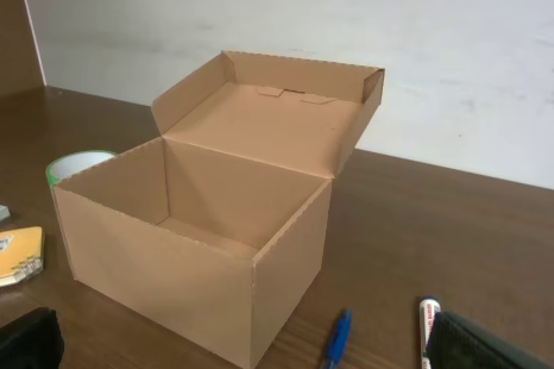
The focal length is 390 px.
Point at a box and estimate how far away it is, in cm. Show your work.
Position in the image: (193, 217)
Opposite edges: (141, 314), (277, 57)
Span in pixels = sqrt((277 - 141)**2 + (314 - 57)**2) = 291 px
Actual span ~ 29.6 cm
Depth = focal length * actual span / span in pixels = 390 * 29.6 / 291 = 39.7 cm
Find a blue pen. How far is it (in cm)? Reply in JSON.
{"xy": [335, 349], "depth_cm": 28.7}
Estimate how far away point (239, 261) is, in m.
0.229
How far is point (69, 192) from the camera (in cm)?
30.0
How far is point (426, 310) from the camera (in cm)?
31.3
